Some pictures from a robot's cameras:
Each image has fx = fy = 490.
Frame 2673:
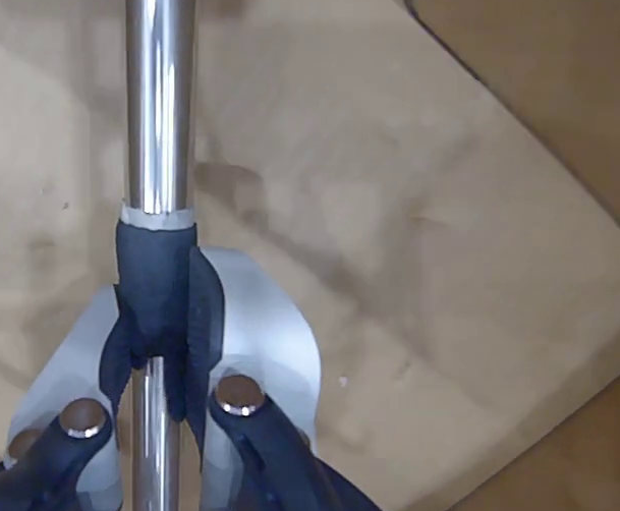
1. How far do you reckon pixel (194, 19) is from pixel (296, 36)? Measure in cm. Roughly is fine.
5cm
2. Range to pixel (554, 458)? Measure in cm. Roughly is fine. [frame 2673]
20cm
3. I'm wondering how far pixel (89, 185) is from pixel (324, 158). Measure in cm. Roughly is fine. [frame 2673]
7cm
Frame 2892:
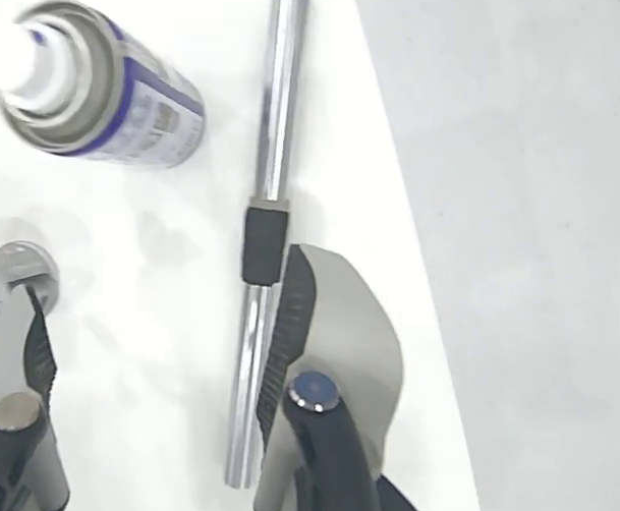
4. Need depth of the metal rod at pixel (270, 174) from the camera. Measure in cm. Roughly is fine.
21cm
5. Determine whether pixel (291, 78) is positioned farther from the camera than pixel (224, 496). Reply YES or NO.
NO
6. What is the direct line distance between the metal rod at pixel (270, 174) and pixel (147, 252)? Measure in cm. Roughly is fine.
7cm
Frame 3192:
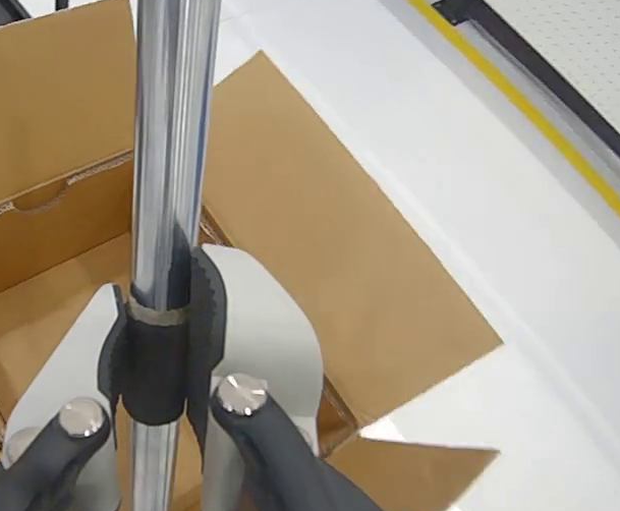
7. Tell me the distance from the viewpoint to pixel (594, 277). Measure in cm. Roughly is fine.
190cm
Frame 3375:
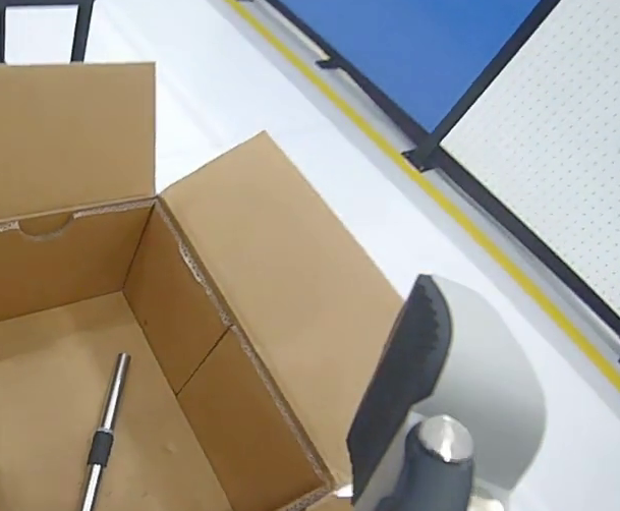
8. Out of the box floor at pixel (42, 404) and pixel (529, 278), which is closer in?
the box floor at pixel (42, 404)
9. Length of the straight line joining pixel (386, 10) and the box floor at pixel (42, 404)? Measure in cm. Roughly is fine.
243cm
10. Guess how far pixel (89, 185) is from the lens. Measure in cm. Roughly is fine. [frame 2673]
14cm
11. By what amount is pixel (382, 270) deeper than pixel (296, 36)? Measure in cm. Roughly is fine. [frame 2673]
3cm
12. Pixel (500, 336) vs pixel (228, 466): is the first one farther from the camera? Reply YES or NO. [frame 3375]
NO
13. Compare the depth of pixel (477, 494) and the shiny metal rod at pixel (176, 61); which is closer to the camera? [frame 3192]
the shiny metal rod at pixel (176, 61)
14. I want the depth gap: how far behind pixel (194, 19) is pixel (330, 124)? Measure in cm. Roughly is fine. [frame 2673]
5cm
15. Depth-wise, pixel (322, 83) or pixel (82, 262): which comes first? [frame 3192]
pixel (82, 262)
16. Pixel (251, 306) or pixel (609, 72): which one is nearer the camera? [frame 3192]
pixel (251, 306)
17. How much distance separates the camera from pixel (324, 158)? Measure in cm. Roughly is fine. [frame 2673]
15cm
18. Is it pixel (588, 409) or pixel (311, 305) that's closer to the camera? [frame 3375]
pixel (311, 305)
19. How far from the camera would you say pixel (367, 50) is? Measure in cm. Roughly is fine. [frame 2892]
21cm
